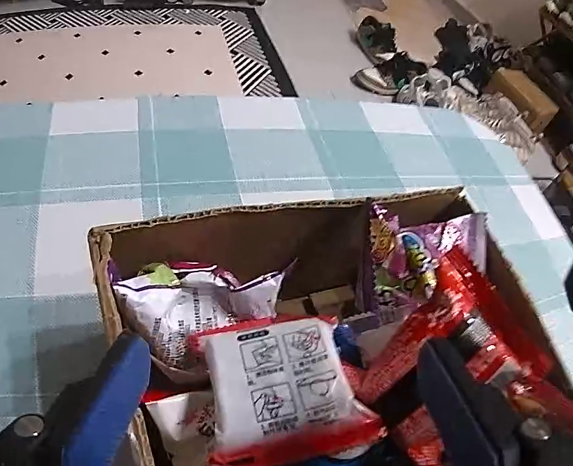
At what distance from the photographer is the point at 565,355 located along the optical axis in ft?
1.19

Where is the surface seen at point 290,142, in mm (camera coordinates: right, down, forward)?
(4, -92, 429)

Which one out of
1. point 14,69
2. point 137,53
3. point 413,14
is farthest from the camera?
point 413,14

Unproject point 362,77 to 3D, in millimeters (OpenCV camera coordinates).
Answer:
(294, -597, 1554)

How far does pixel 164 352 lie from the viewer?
18.6 cm

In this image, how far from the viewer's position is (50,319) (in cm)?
26.6

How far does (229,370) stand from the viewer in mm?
174

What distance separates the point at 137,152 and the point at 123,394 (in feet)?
1.06

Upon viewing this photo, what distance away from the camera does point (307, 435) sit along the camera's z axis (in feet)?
0.54

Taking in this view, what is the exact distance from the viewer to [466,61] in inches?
72.53

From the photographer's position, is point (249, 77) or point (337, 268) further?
point (249, 77)

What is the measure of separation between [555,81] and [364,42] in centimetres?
93.4

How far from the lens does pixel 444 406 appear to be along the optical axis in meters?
0.09

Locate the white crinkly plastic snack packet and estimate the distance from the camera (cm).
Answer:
[281, 382], 17.3 cm

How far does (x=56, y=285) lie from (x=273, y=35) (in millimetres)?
1582

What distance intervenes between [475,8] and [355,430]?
3.13 meters

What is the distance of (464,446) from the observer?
75mm
